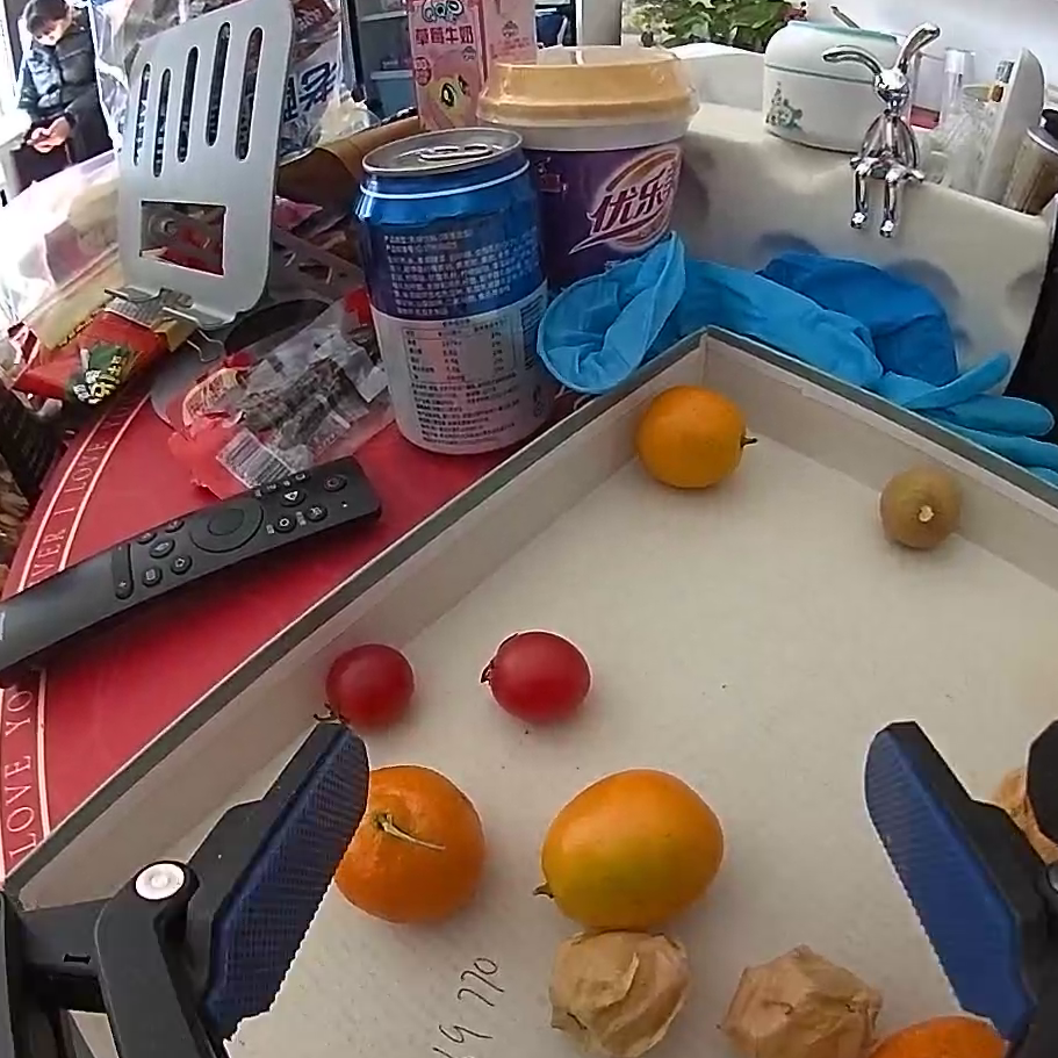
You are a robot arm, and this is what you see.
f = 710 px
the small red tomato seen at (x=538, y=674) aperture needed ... 1.0in
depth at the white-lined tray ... 8.0in
